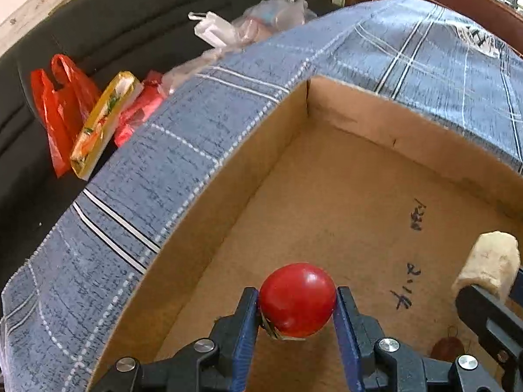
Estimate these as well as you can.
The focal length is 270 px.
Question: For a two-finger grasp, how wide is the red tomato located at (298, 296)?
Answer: It measures about 3.1 cm.

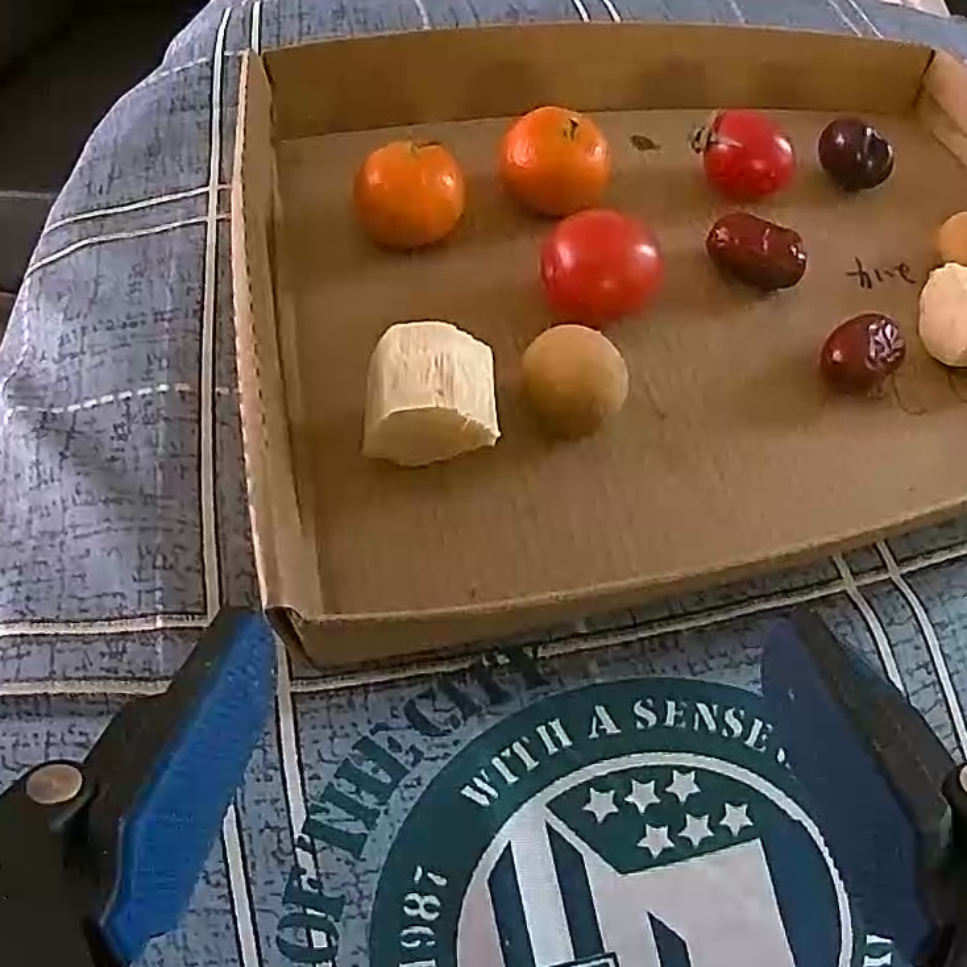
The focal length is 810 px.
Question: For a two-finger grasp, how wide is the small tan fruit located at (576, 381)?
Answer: It measures about 2.5 cm.

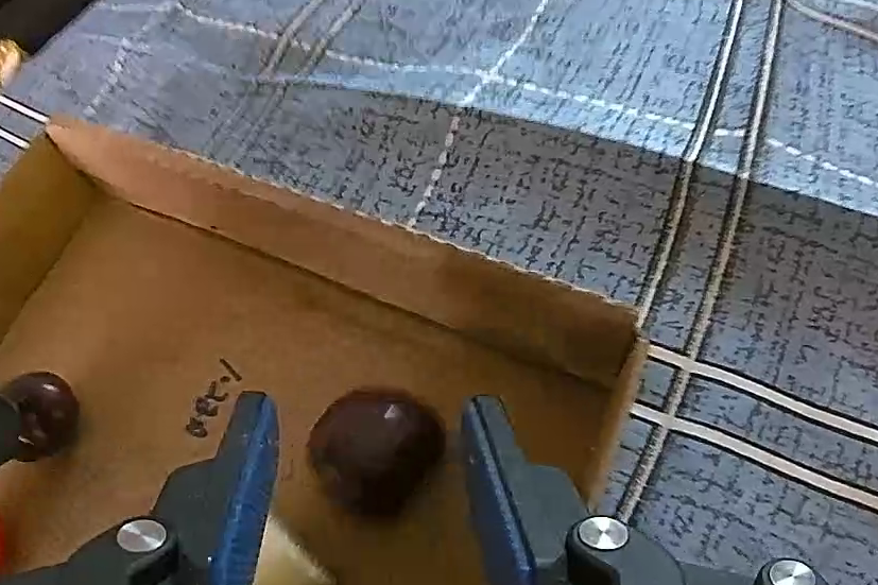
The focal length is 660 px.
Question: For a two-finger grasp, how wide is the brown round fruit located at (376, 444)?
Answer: It measures about 2.6 cm.

